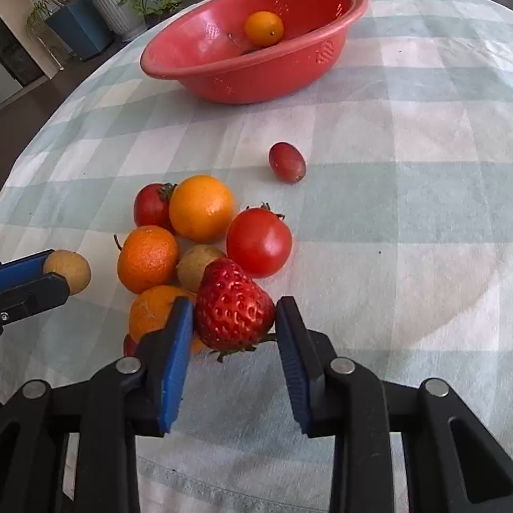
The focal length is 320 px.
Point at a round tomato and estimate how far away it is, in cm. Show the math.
Pixel: (259, 240)
Endpoints: (234, 218), (285, 262)
Size in pixels = √((285 - 234)² + (262 - 218)²) = 67 px
True size ≈ 3.2 cm
Depth = focal length · true size / size in pixels = 320 · 3.2 / 67 = 15.3 cm
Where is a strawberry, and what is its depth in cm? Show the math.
Pixel: (233, 313)
Endpoints: (201, 283), (259, 341)
Size in pixels = √((259 - 201)² + (341 - 283)²) = 82 px
True size ≈ 3.1 cm
Depth = focal length · true size / size in pixels = 320 · 3.1 / 82 = 12.1 cm
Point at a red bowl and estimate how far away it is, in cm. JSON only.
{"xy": [204, 48], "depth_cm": 29.4}
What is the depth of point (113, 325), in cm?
18.0
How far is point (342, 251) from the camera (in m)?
0.154
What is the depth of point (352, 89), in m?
0.211
